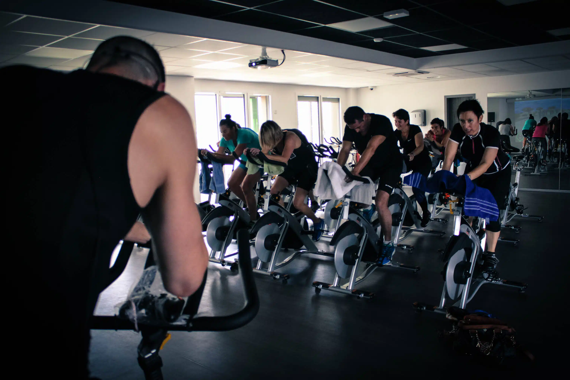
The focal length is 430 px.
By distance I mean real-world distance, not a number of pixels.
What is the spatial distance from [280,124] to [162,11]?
7097 millimetres

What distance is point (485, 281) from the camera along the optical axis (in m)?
3.30

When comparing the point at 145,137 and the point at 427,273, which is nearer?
the point at 145,137

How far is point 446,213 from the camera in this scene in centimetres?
682

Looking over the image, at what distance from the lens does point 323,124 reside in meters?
13.7

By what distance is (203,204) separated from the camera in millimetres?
4965

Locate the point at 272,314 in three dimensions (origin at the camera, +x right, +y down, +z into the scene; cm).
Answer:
(-9, 91, 313)

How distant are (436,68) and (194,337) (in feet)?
28.6

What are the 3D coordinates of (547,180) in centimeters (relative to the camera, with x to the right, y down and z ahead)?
(564, -21, 921)

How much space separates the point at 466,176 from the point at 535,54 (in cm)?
670

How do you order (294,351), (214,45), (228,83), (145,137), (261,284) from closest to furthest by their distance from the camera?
(145,137) → (294,351) → (261,284) → (214,45) → (228,83)

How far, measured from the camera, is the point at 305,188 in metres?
4.58

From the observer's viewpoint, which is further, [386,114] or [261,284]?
[386,114]

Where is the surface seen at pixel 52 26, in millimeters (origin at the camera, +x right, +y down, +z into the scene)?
(-2528, -1781, 4672)

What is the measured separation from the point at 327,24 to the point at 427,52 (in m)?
3.52

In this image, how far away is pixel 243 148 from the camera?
4793 mm

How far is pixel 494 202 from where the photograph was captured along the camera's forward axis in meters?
2.99

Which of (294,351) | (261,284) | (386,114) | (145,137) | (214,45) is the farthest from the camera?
(386,114)

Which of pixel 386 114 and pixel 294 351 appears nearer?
pixel 294 351

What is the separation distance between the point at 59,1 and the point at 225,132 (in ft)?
6.87

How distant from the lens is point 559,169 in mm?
8820

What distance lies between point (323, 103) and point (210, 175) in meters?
9.13

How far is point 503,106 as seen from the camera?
10141 millimetres
